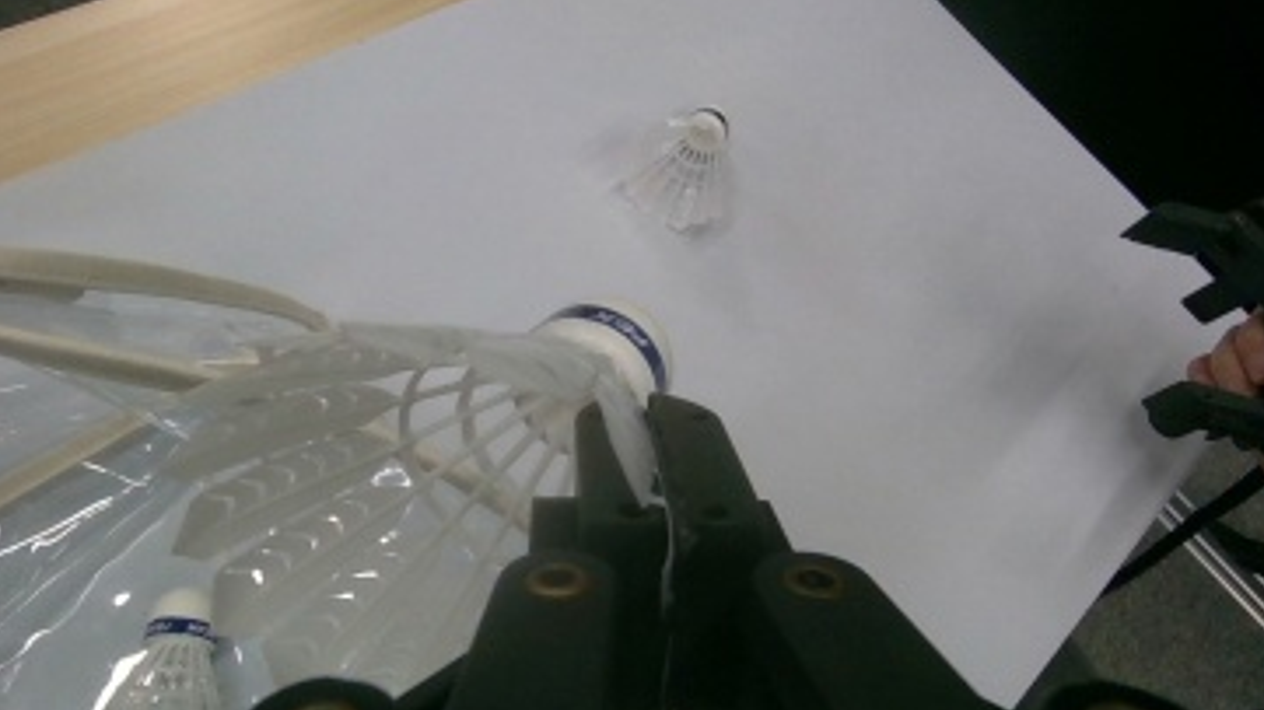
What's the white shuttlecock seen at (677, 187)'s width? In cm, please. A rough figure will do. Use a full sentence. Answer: The white shuttlecock seen at (677, 187) is approximately 6 centimetres in width.
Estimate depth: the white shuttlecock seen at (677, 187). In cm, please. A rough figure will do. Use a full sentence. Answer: From the lens, the white shuttlecock seen at (677, 187) is about 44 centimetres away.
